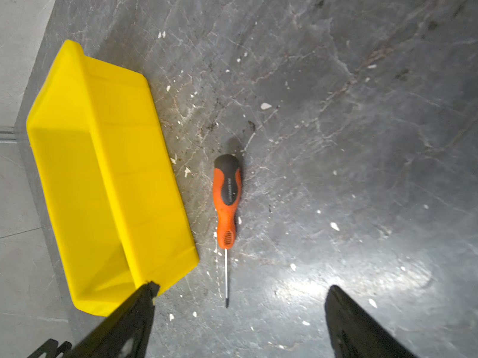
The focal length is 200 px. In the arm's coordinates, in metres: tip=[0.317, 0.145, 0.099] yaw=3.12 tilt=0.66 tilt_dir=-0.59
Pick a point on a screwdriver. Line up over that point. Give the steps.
Screwdriver: pixel (227, 167)
Going straight down, the gripper lands at: (298, 229)
Gap right in the picture ≈ -0.056 m
Gap up in the picture ≈ 0.048 m
Picture right, in the arm's axes = (cos(yaw), sin(yaw)) = (cos(3.12), sin(3.12)) = (-1.000, 0.022)
Picture up, in the arm's axes = (-sin(yaw), cos(yaw)) = (-0.022, -1.000)
Move = gap right * picture right + gap up * picture up = -0.056 * (-1.000, 0.022) + 0.048 * (-0.022, -1.000) = (0.055, -0.049) m
New position = tip + move = (0.317, 0.145) + (0.055, -0.049) = (0.372, 0.096) m
Distance to move = sqrt(0.055^2 + (-0.049)^2) = 0.074 m
Lined up before the move (within 0.02 m)? 0.074 >= 0.02, so no
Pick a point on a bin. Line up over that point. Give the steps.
Bin: pixel (119, 223)
Going straight down, the gripper lands at: (298, 229)
Gap right in the picture ≈ -0.128 m
Gap up in the picture ≈ 0.004 m
Picture right, in the arm's axes = (cos(yaw), sin(yaw)) = (cos(3.12), sin(3.12)) = (-1.000, 0.022)
Picture up, in the arm's axes = (-sin(yaw), cos(yaw)) = (-0.022, -1.000)
Move = gap right * picture right + gap up * picture up = -0.128 * (-1.000, 0.022) + 0.004 * (-0.022, -1.000) = (0.128, -0.007) m
New position = tip + move = (0.317, 0.145) + (0.128, -0.007) = (0.445, 0.138) m
Distance to move = sqrt(0.128^2 + (-0.007)^2) = 0.128 m
Lined up before the move (within 0.02 m)? 0.128 >= 0.02, so no
